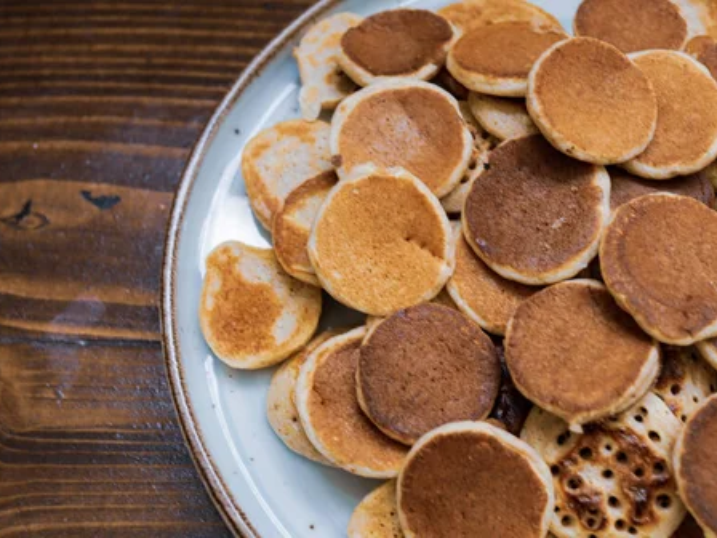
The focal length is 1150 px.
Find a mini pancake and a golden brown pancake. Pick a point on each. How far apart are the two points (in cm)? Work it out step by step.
Mini pancake: pixel (578, 353), depth ≈ 38.0 cm
Golden brown pancake: pixel (676, 268), depth ≈ 38.5 cm
Gap in the image plane ≈ 4.4 cm
Depth gap = 38.5 − 38.0 = 0.5 cm
Straight-line distance = √(gap in the image plane² + depth gap²) = √(4.4² + 0.5²) = 4.4 cm
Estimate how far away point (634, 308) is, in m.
0.377
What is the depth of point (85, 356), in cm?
48.9
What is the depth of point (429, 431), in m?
0.381
